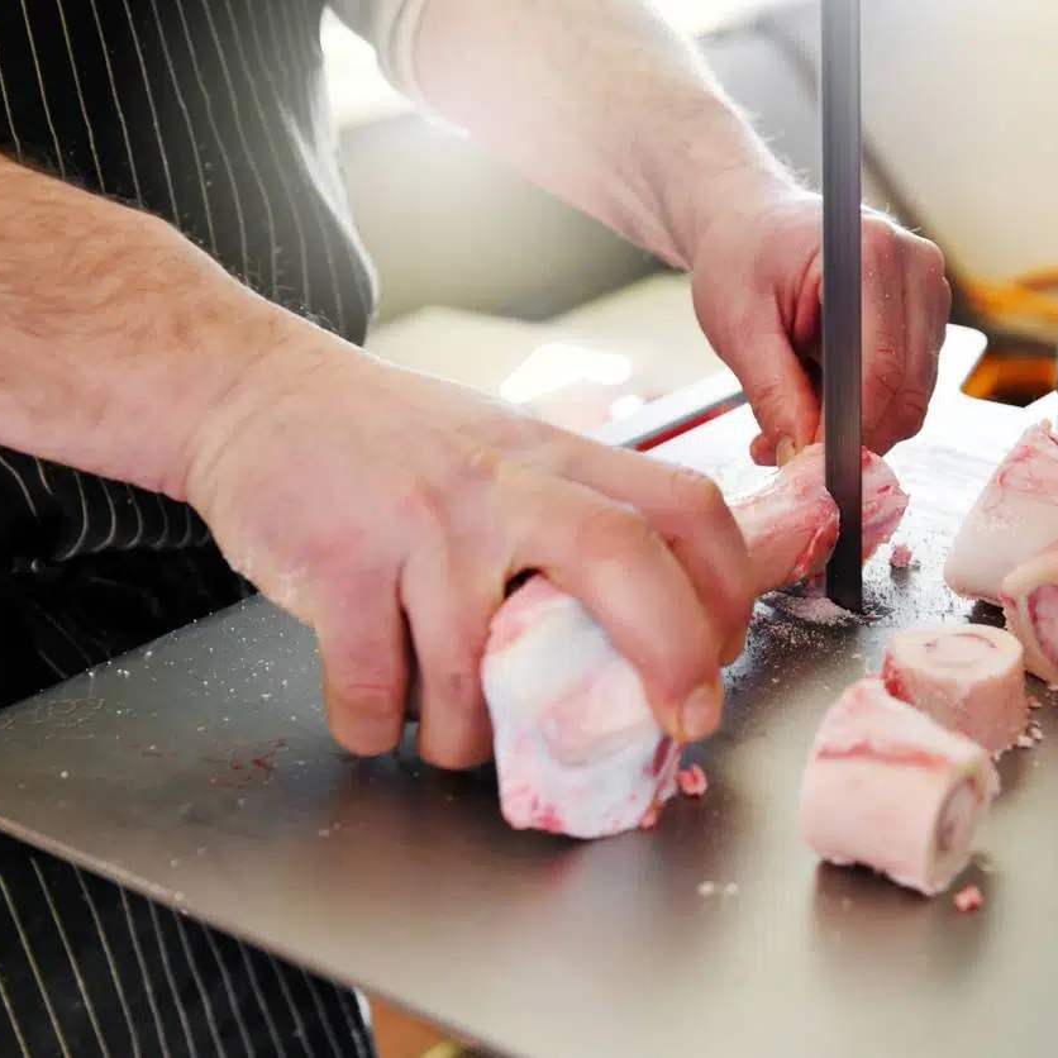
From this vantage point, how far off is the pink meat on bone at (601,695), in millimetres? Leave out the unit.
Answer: 660
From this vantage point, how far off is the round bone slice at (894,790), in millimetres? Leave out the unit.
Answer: 632
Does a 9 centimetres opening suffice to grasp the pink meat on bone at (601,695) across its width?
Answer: Yes
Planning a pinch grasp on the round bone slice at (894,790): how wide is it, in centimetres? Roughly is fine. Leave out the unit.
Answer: 5
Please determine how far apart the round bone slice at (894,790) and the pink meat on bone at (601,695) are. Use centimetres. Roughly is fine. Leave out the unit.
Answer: 9
